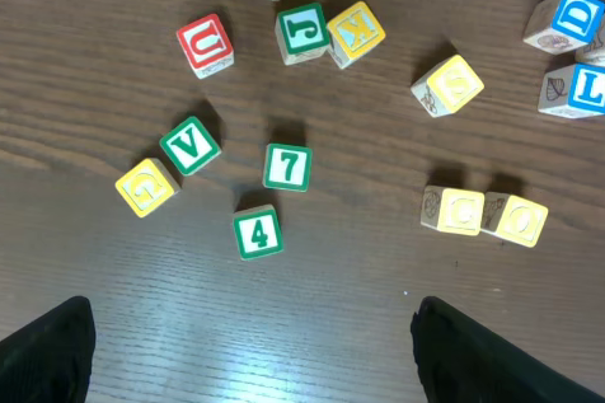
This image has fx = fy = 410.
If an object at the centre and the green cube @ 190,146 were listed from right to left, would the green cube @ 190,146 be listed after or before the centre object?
after
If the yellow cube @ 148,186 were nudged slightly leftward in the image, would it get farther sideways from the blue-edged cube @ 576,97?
yes
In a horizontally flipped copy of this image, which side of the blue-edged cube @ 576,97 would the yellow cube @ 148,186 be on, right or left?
right
